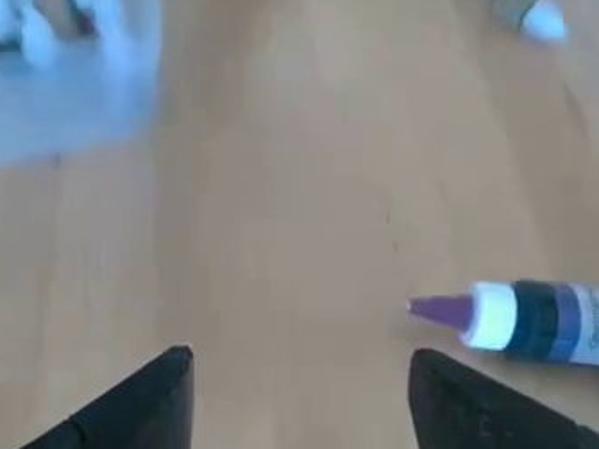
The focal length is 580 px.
State the lateral offset of the small bottle located at 524,9 with respect to the gripper tips.
A) left: 6 inches
B) right: 6 inches
=> B
How much further along its pointing direction must the tool tip go to reach the level of the small bottle located at 524,9?
A) 7 inches
B) 5 inches
C) 3 inches
D) 11 inches
=> D
From the wrist camera's point of view, how high or low is the small bottle located at 524,9 relative to the gripper's aim?
A) up: 4 inches
B) down: 4 inches
=> A
